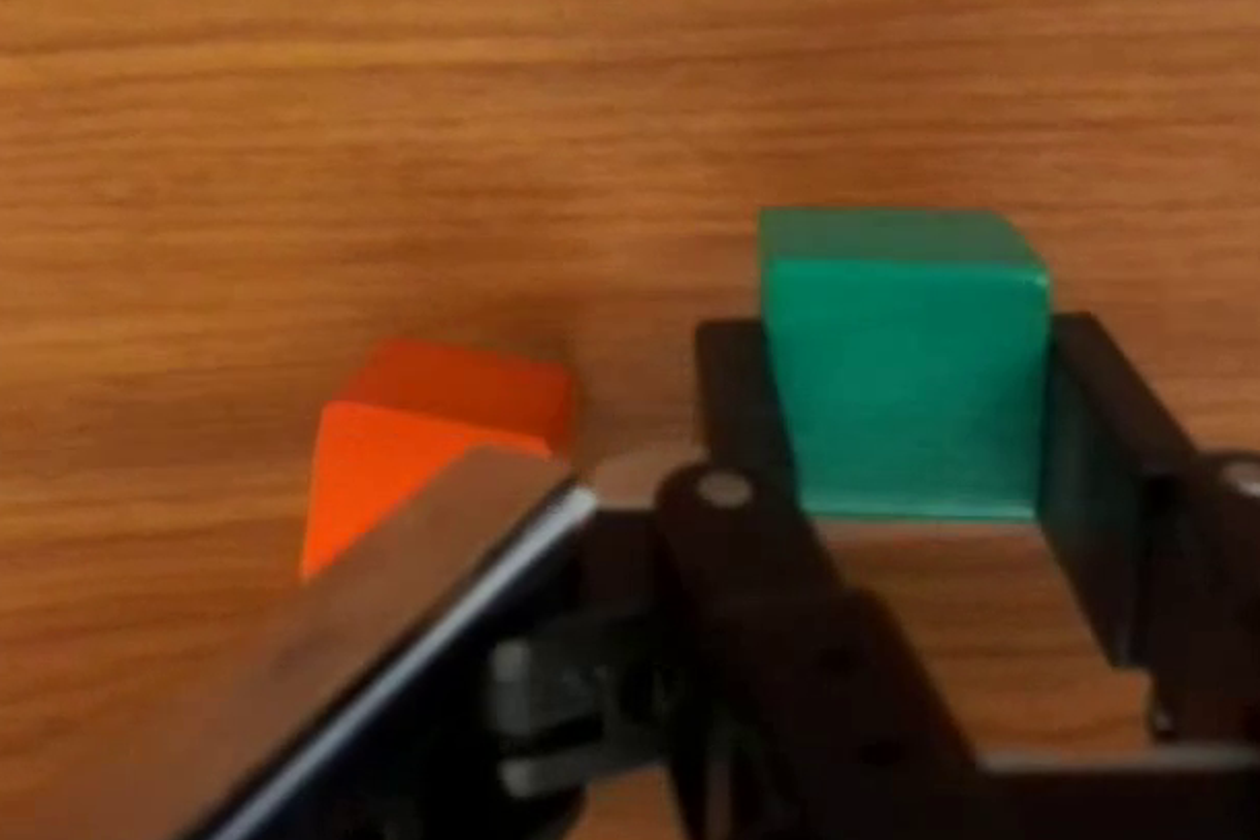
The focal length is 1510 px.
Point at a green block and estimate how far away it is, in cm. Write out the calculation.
Location: (906, 386)
Opposite edges: (904, 209), (904, 521)
Size in the image = 521 - 209 = 312 px
Real size: about 3.7 cm
Depth = focal length * real size / size in the image = 1510 * 3.7 / 312 = 17.9 cm
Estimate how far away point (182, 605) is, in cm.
23.4
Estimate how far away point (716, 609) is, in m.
0.10
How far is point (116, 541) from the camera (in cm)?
23.2
